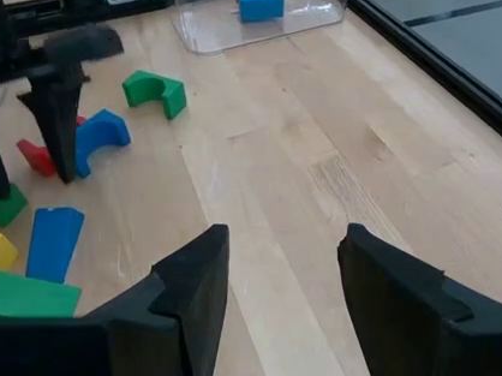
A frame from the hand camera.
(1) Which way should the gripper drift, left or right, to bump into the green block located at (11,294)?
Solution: left
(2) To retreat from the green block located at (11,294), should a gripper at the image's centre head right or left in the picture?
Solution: right
